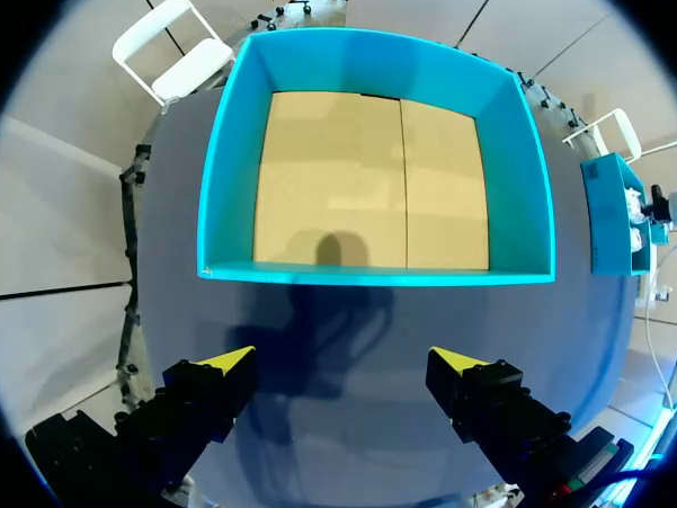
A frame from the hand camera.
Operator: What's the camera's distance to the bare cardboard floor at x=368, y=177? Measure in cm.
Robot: 32 cm
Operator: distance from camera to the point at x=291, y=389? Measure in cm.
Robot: 32 cm
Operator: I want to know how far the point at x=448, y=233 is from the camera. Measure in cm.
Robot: 33 cm
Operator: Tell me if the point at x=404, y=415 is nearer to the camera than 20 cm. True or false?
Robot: false
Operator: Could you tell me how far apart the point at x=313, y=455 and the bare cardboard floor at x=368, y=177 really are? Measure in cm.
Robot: 48 cm
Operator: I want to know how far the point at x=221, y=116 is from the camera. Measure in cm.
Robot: 18 cm
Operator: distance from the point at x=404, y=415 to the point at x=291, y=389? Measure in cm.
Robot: 19 cm
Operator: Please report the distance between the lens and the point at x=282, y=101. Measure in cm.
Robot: 32 cm
